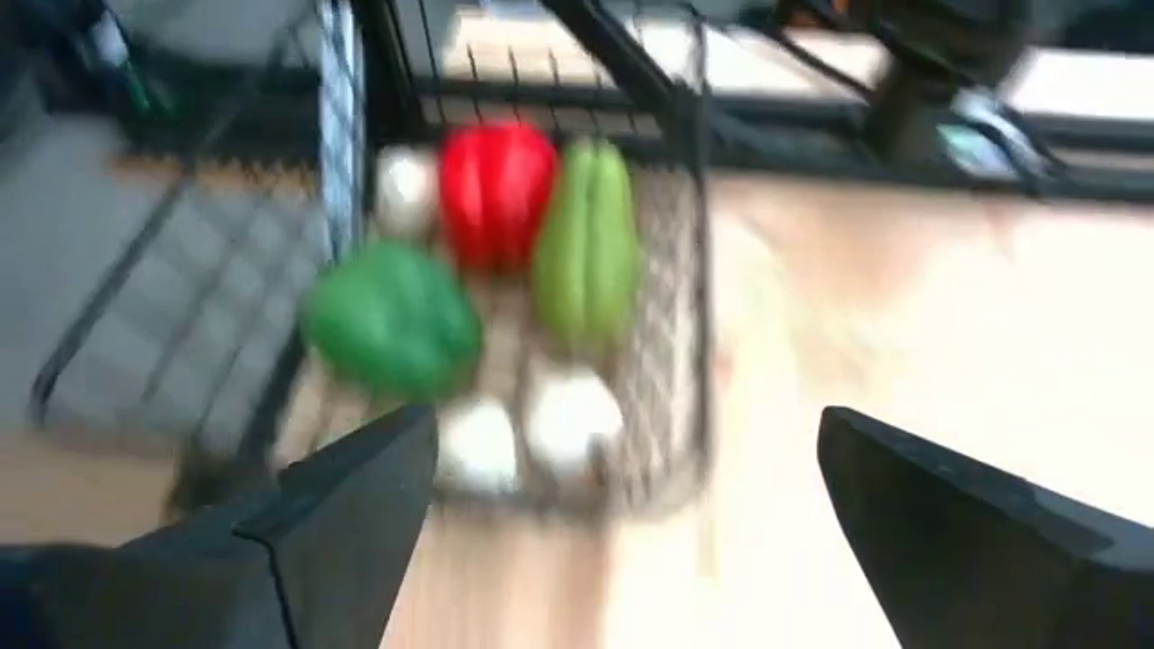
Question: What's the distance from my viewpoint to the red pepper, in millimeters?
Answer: 312 millimeters

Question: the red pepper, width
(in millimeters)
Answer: 60 millimeters

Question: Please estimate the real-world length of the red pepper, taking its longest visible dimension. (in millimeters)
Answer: 86 millimeters

